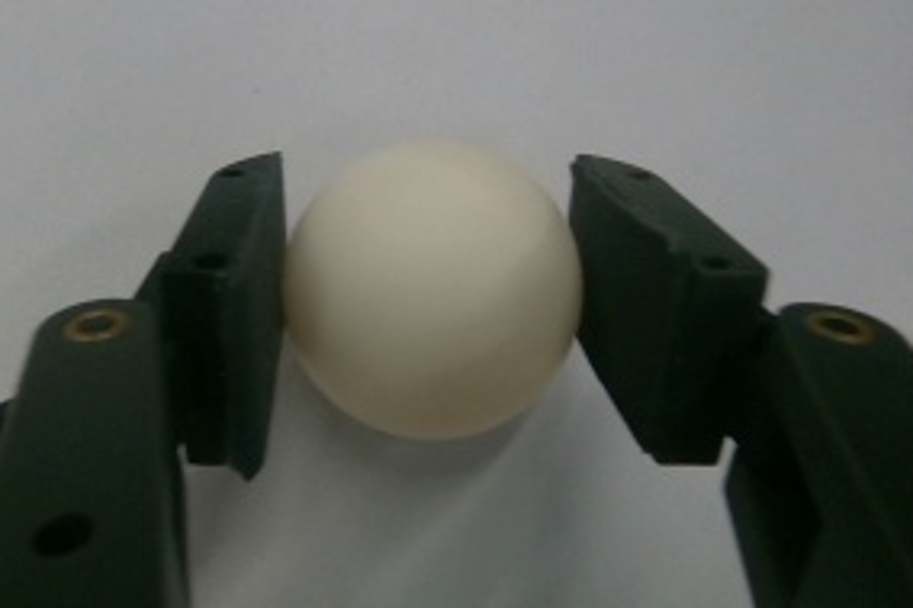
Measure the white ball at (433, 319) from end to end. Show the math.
Physical span ≈ 3.9 cm
Opposite edges: (433, 143), (433, 439)
Span in pixels = 439 - 143 = 296 px
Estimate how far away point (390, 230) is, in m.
0.086
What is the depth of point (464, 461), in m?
0.107
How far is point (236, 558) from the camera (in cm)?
9.6
